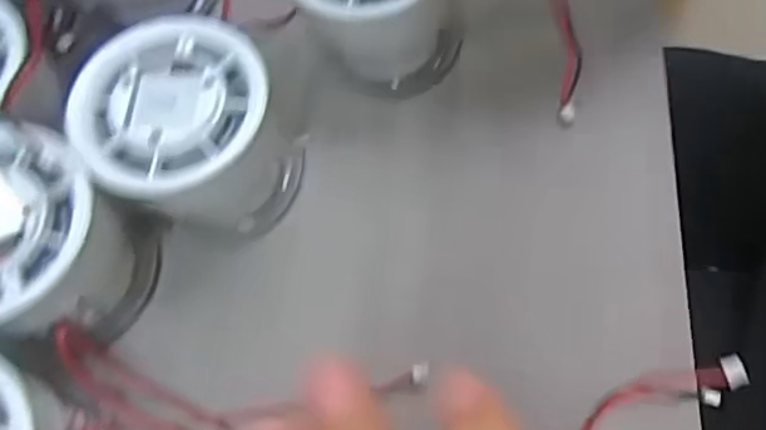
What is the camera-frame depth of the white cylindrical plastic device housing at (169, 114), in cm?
23.0
